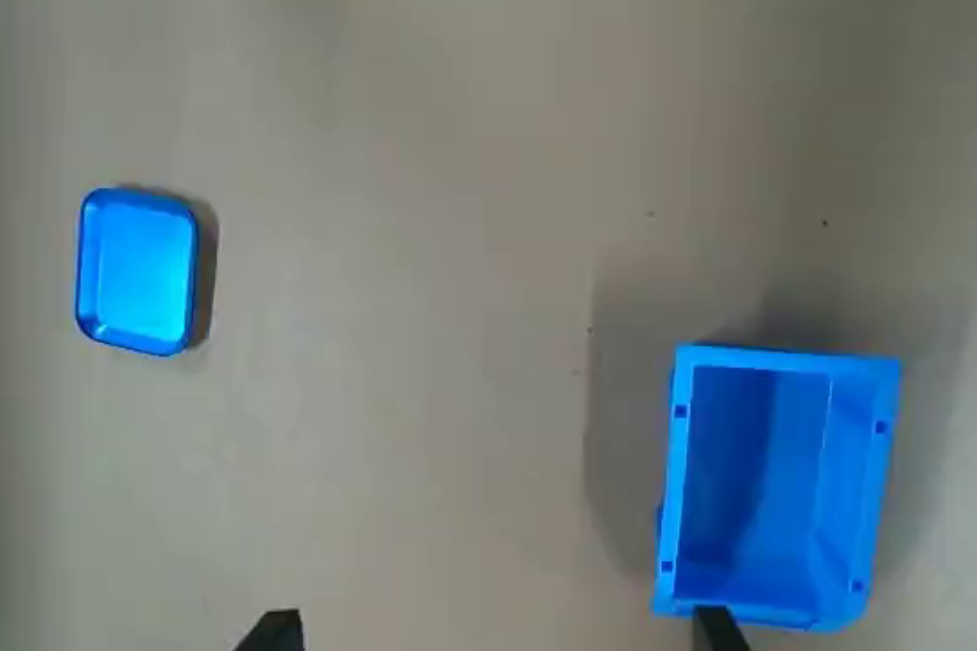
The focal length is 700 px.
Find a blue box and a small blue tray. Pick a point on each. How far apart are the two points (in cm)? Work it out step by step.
Blue box: pixel (773, 485), depth ≈ 44.3 cm
Small blue tray: pixel (138, 273), depth ≈ 48.1 cm
Offset in the image plane ≈ 45.2 cm
Depth offset = 48.1 - 44.3 = 3.8 cm
Distance = sqrt(offset in the image plane^2 + depth offset^2) = sqrt(45.2^2 + 3.8^2) = 45.4 cm
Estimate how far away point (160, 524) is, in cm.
52.4
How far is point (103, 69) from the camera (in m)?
0.470
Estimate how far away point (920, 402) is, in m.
0.424
